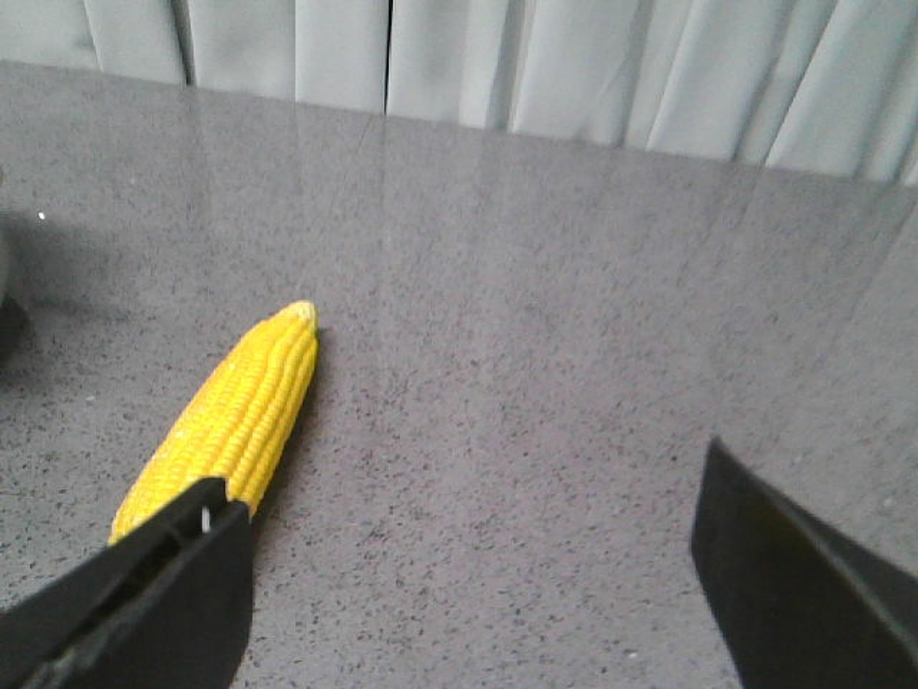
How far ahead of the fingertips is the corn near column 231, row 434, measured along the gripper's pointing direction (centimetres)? 17.9 centimetres
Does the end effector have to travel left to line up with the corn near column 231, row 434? yes
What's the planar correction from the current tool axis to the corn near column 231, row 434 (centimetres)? 10.3 centimetres to the left / 8.3 centimetres down
